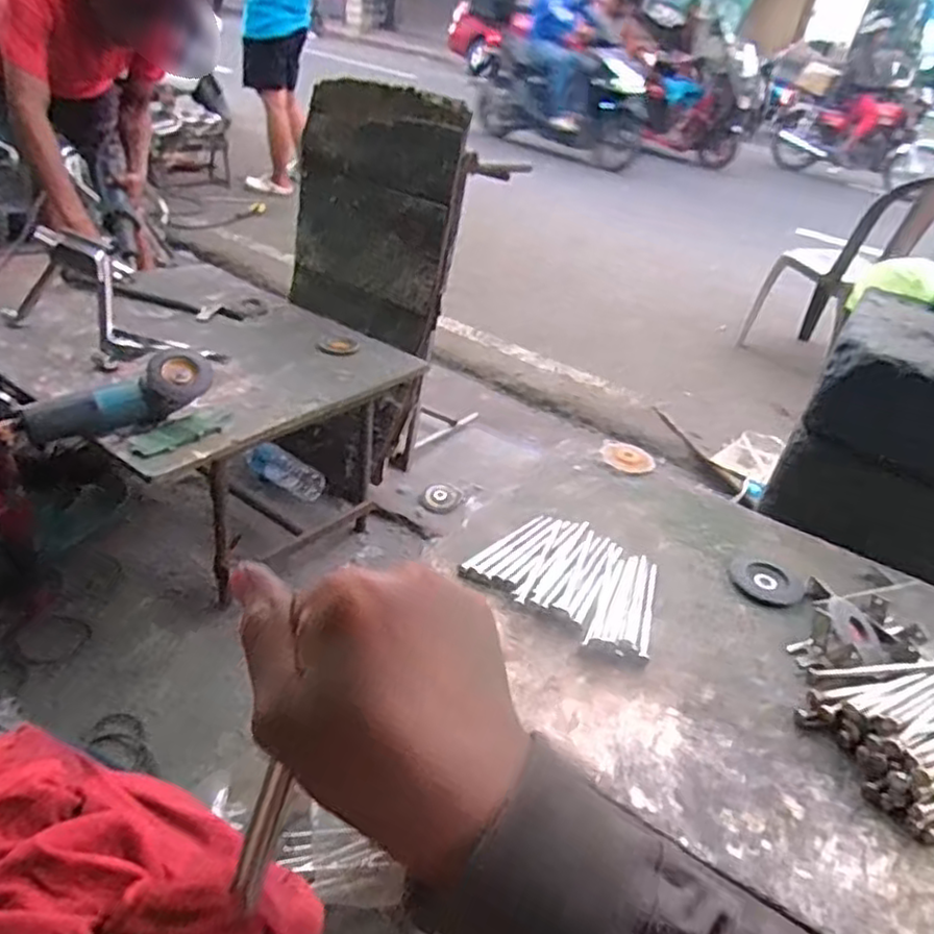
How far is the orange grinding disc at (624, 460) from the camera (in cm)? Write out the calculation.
Edge pixels: (599, 450), (655, 468)
Actual size: about 9.8 cm
Size in the image = sqrt((655 - 599)^2 + (468 - 450)^2) = 59 px
Focal length: about 700 px
Depth = focal length * actual size / size in the image = 700 * 9.8 / 59 = 116.3 cm
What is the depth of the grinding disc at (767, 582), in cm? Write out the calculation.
Edge pixels: (729, 567), (803, 598)
Actual size: about 10.9 cm
Size in the image = sqrt((803 - 729)^2 + (598 - 567)^2) = 80 px
Depth = focal length * actual size / size in the image = 700 * 10.9 / 80 = 95.4 cm
